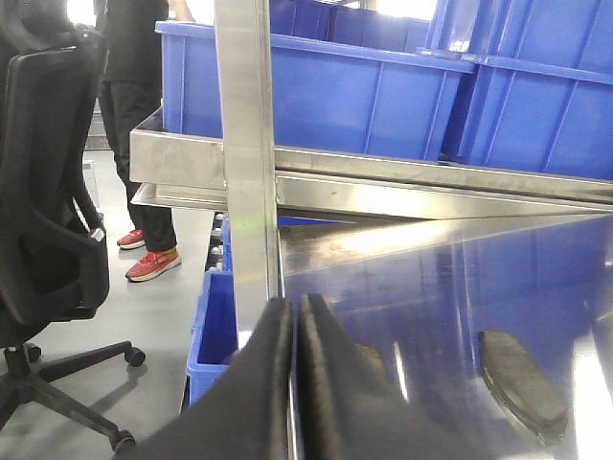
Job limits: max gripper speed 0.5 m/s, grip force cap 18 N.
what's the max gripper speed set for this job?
0.5 m/s

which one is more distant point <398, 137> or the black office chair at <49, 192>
The black office chair at <49, 192>

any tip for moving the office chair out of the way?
Push it gently by the backrest so it rolls on its casters, and keep clear of the person standing nearby.

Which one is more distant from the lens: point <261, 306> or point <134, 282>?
Point <134, 282>

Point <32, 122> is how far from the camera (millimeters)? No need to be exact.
930 millimetres

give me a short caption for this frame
Wrist view of a metal workstation with blue bins

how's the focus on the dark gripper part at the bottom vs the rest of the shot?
The dark part at the bottom centre looks soft and blurry, while the scene behind it is sharper.

